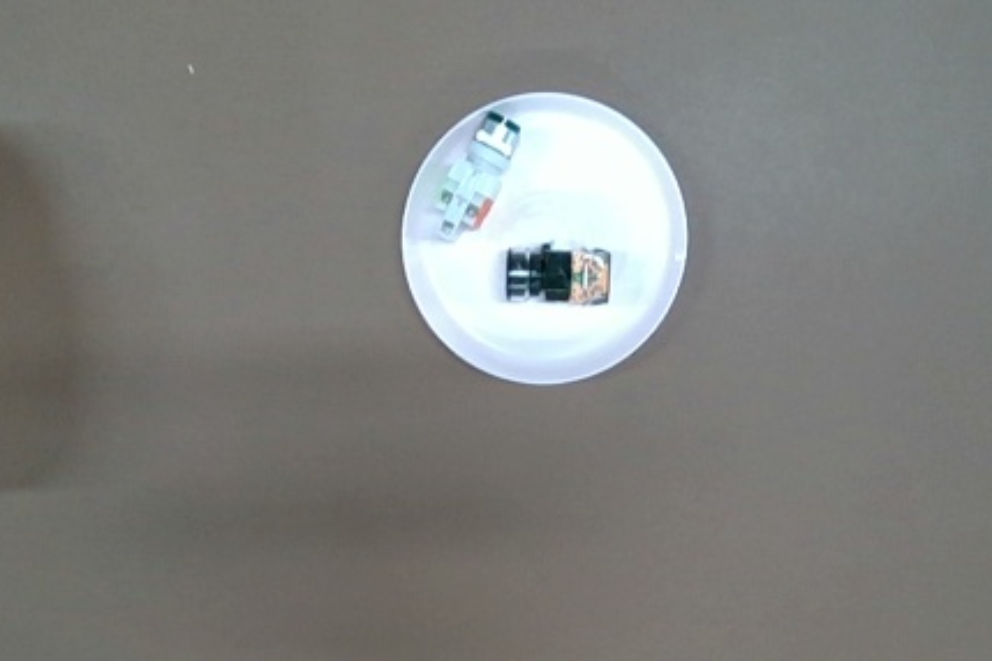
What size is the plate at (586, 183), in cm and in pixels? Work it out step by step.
Actual span ~ 18.4 cm
Edge pixels: (544, 93), (544, 382)
Span in the image = 382 - 93 = 289 px
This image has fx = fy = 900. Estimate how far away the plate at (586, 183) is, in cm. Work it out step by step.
Distance from the camera = focal length * actual span / span in the image = 900 * 18.4 / 289 = 57.3 cm
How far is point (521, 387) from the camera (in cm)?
61.6
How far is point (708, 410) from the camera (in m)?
0.610
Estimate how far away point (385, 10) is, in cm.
56.6
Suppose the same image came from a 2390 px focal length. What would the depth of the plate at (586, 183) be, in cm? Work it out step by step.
Distance from the camera = focal length * actual span / span in the image = 2390 * 18.4 / 289 = 152.2 cm
